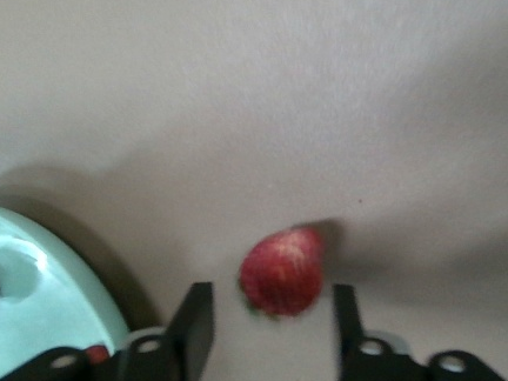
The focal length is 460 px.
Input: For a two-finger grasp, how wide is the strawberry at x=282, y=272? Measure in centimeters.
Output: Maybe 2.5 centimeters.
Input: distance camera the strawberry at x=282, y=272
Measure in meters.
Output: Close to 0.132 meters.
